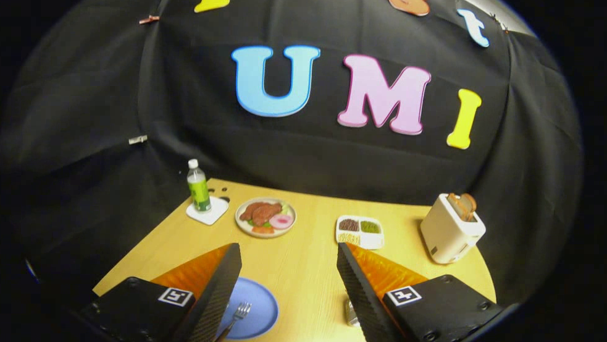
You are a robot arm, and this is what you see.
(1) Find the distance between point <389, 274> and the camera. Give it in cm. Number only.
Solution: 9.6
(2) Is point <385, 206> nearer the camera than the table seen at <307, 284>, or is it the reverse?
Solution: table seen at <307, 284>
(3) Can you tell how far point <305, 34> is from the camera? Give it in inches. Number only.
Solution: 23.4
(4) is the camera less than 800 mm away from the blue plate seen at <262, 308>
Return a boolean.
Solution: true
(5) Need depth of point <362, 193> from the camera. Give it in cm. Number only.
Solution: 86.6
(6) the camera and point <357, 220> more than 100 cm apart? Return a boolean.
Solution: false
